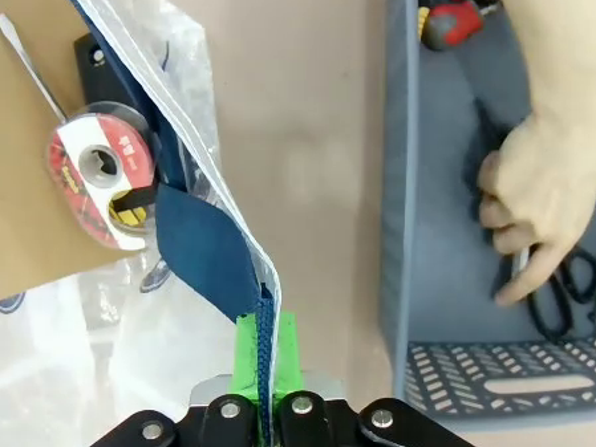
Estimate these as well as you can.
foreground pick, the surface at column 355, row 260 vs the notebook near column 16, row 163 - The notebook near column 16, row 163
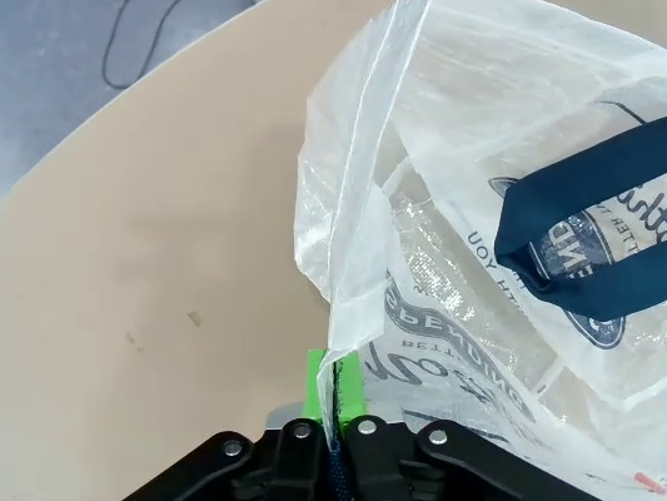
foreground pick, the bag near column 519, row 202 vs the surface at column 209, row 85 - The bag near column 519, row 202
